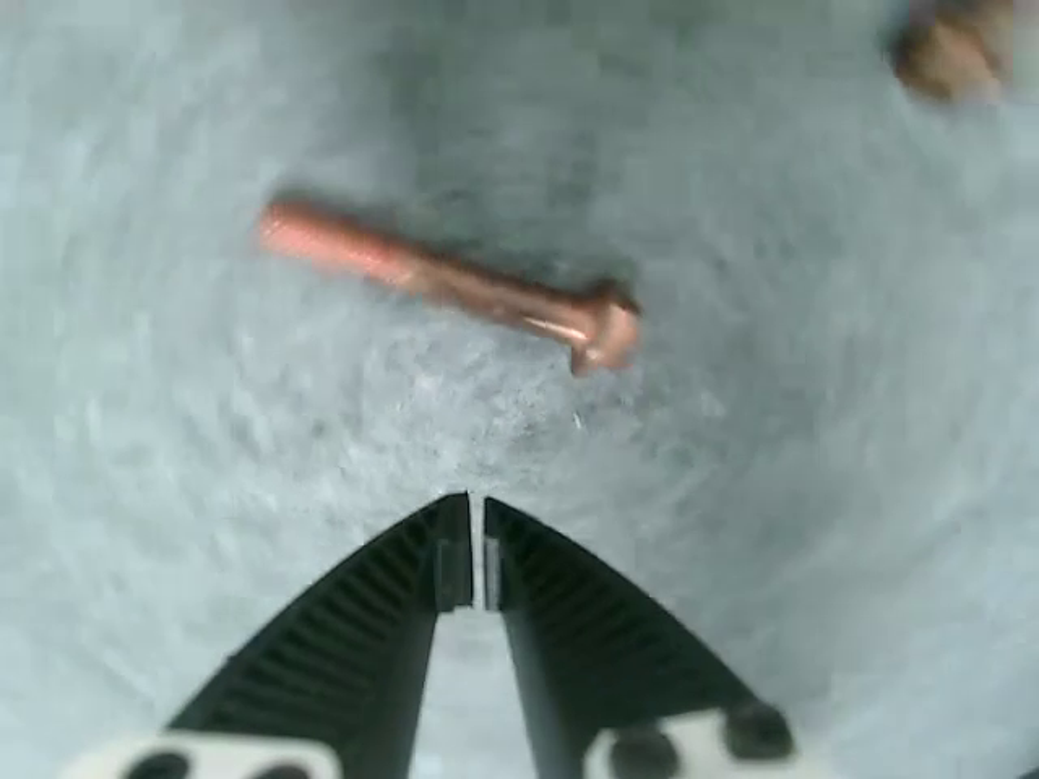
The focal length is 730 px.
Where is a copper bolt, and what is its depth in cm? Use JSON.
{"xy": [596, 320], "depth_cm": 15.3}
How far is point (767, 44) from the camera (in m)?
0.132
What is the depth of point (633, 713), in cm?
8.3
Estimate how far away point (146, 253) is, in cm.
14.6
